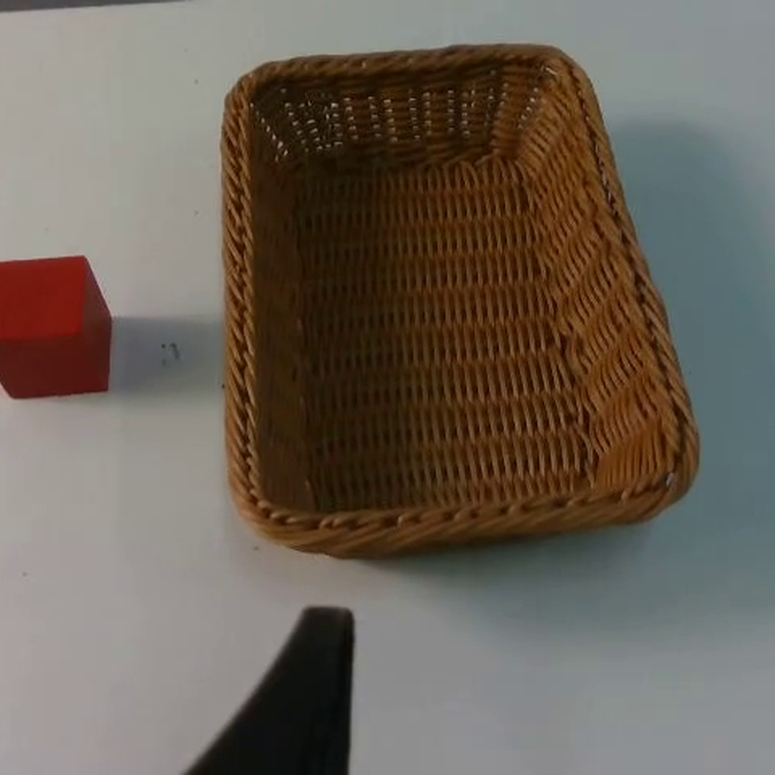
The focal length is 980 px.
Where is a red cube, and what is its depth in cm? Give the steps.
Pixel: (44, 315)
Edges: (38, 260), (48, 394)
Size in pixels = sqrt((48 - 38)**2 + (394 - 260)**2) = 134 px
True size ~ 6.7 cm
Distance = focal length * true size / size in pixels = 980 * 6.7 / 134 = 49.0 cm
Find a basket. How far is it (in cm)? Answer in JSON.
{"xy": [452, 372], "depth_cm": 51.1}
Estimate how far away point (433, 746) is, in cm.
41.4
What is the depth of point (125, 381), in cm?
51.5
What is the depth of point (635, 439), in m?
0.45
